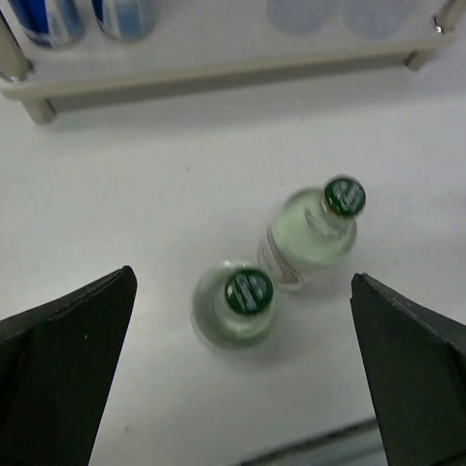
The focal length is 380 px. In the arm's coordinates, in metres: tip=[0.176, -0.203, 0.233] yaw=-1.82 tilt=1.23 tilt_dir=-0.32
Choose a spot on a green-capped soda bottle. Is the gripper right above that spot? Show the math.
Green-capped soda bottle: at (313, 233)
Where the gripper would land: (220, 308)
Gap right in the image ≈ 0.064 m
Gap up in the image ≈ 0.058 m
Image right, in the arm's axes = (cos(yaw), sin(yaw)) = (cos(-1.82), sin(-1.82)) = (-0.247, -0.969)
Image up, in the arm's axes = (-sin(yaw), cos(yaw)) = (0.969, -0.247)
Move = gap right * image right + gap up * image up = 0.064 * (-0.247, -0.969) + 0.058 * (0.969, -0.247) = (0.040, -0.076) m
Goal = tip + move = (0.176, -0.203) + (0.040, -0.076) = (0.216, -0.279) m
Length of the move = sqrt(0.040^2 + (-0.076)^2) = 0.086 m
Lined up (within 0.02 m)? 0.086 >= 0.02, so no
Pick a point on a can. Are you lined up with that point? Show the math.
Can: at (51, 23)
Where the gripper would land: (220, 308)
Gap right in the image ≈ -0.152 m
Gap up in the image ≈ 0.244 m
Image right, in the arm's axes = (cos(yaw), sin(yaw)) = (cos(-1.82), sin(-1.82)) = (-0.247, -0.969)
Image up, in the arm's axes = (-sin(yaw), cos(yaw)) = (0.969, -0.247)
Move = gap right * image right + gap up * image up = -0.152 * (-0.247, -0.969) + 0.244 * (0.969, -0.247) = (0.274, 0.087) m
Goal = tip + move = (0.176, -0.203) + (0.274, 0.087) = (0.450, -0.116) m
Length of the move = sqrt(0.274^2 + 0.087^2) = 0.287 m
Lined up (within 0.02 m)? 0.287 >= 0.02, so no
